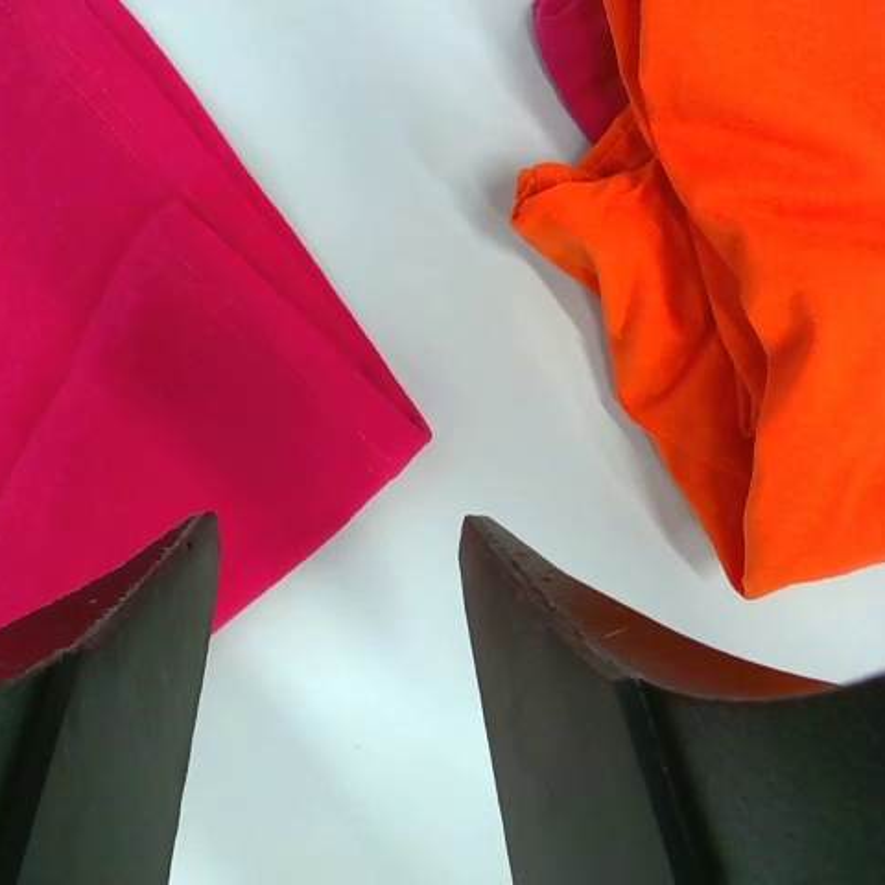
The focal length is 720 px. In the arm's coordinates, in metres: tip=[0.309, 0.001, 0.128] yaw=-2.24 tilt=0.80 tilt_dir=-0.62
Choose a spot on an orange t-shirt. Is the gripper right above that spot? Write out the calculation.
Orange t-shirt: pixel (743, 216)
Going straight down, the gripper lands at: (356, 470)
Offset right in the picture ≈ 0.105 m
Offset up in the picture ≈ 0.073 m
Picture right, in the arm's axes = (cos(yaw), sin(yaw)) = (cos(-2.24), sin(-2.24)) = (-0.620, -0.784)
Picture up, in the arm's axes = (-sin(yaw), cos(yaw)) = (0.784, -0.620)
Move = offset right · picture right + offset up · picture up = 0.105 · (-0.620, -0.784) + 0.073 · (0.784, -0.620) = (-0.008, -0.128) m
Target = tip + move = (0.309, 0.001) + (-0.008, -0.128) = (0.301, -0.127) m
Distance to move = √((-0.008)² + (-0.128)²) = 0.128 m
Lined up (within 0.02 m)? 0.128 ≥ 0.02, so no
